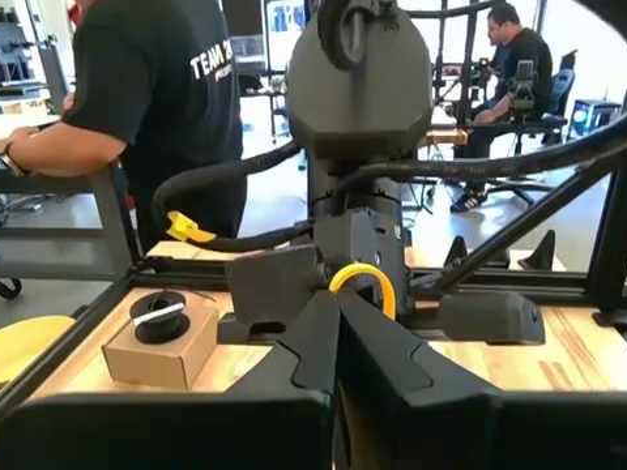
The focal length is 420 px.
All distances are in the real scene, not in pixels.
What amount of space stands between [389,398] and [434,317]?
138 mm

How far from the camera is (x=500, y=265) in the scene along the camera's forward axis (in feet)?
2.307

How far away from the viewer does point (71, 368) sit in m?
0.530

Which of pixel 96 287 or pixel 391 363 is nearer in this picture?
pixel 391 363

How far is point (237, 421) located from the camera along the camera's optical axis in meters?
0.033

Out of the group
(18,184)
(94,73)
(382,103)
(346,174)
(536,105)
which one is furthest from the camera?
(536,105)

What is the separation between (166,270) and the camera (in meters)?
0.745

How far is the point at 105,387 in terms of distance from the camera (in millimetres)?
499

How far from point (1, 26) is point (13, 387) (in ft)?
13.582

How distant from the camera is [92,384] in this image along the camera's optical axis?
505mm

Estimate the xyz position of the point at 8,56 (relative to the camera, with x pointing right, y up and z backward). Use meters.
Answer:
(-2.575, 1.505, -3.458)

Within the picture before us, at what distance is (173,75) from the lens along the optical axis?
810 millimetres

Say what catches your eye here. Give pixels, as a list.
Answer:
- yellow rubber band (365, 282)

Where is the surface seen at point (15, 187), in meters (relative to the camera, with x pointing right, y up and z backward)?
(-1.494, 0.239, -2.050)

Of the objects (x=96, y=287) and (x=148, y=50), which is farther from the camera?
(x=96, y=287)

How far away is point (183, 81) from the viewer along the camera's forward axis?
828 millimetres

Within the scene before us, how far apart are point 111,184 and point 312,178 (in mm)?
1178
